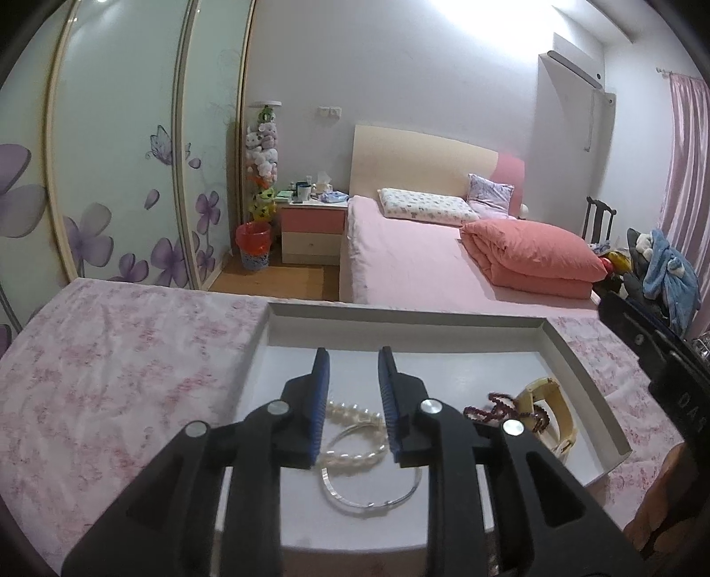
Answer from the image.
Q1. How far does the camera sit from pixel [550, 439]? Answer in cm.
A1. Its depth is about 16.8 cm.

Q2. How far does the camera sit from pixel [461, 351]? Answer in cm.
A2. Its depth is about 26.8 cm.

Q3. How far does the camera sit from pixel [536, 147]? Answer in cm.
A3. Its depth is about 180.6 cm.

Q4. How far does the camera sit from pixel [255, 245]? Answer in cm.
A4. Its depth is about 176.1 cm.

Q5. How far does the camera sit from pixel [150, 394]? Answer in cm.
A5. Its depth is about 17.6 cm.

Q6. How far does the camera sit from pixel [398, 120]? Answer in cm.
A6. Its depth is about 175.9 cm.

